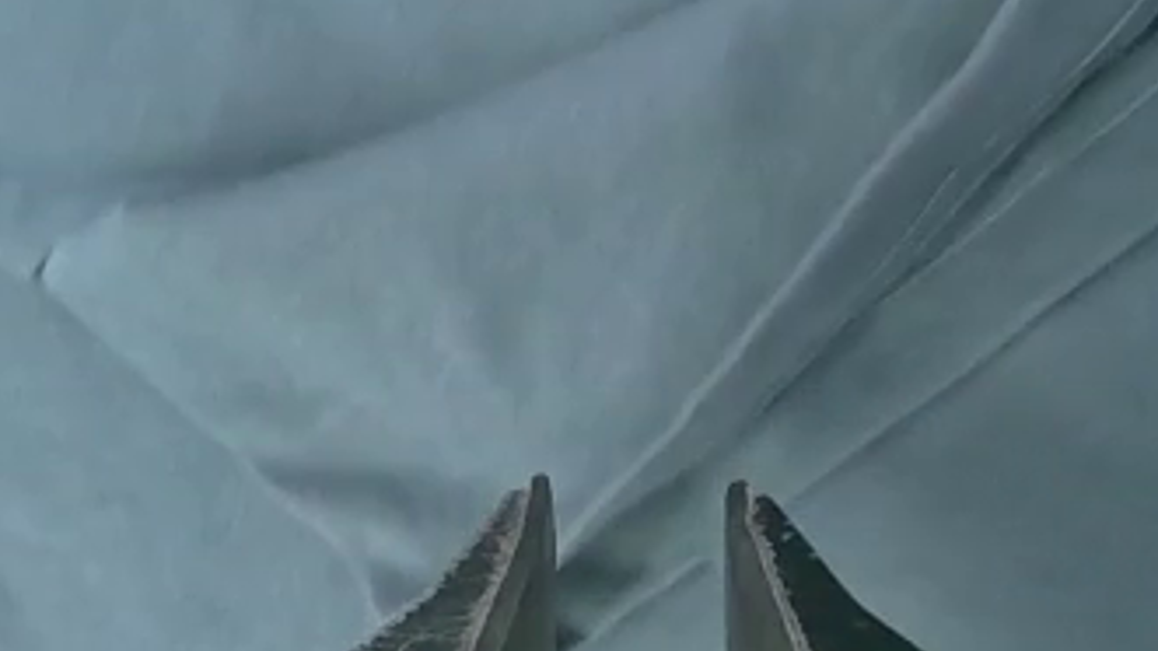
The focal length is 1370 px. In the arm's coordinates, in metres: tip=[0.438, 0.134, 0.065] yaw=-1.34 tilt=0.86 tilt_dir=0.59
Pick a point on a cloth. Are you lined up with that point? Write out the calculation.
Cloth: at (246, 36)
Going straight down, the gripper lands at: (769, 456)
Offset right in the image ≈ -0.091 m
Offset up in the image ≈ 0.063 m
Image right, in the arm's axes = (cos(yaw), sin(yaw)) = (cos(-1.34), sin(-1.34)) = (0.229, -0.973)
Image up, in the arm's axes = (-sin(yaw), cos(yaw)) = (0.973, 0.229)
Move = offset right × image right + offset up × image up = -0.091 × (0.229, -0.973) + 0.063 × (0.973, 0.229) = (0.040, 0.103) m
New position = tip + move = (0.438, 0.134) + (0.040, 0.103) = (0.478, 0.237) m
Length of the move = √(0.040² + 0.103²) = 0.110 m
Lined up (within 0.02 m)? 0.110 ≥ 0.02, so no
